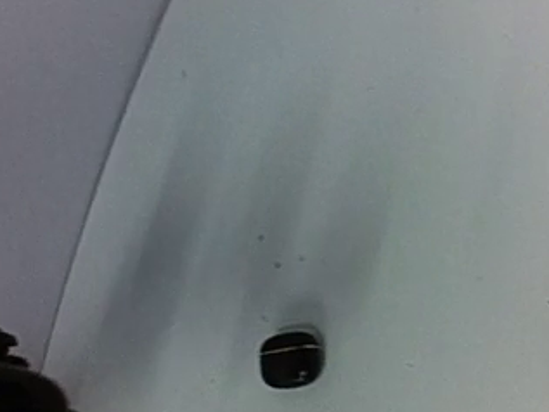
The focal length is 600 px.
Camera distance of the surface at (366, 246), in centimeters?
47.9
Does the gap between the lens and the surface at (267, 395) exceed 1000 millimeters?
no
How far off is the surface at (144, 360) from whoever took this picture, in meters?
0.596
